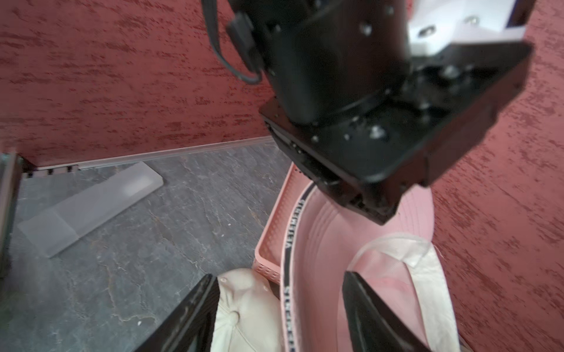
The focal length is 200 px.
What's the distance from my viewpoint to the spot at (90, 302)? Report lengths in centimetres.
30.5 centimetres
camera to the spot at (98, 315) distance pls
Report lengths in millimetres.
299 millimetres
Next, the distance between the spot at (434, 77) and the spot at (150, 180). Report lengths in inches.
20.4 inches
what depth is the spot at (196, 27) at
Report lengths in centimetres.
43.9 centimetres
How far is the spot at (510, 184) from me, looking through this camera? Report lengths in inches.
14.2 inches
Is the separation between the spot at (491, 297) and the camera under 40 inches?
Yes
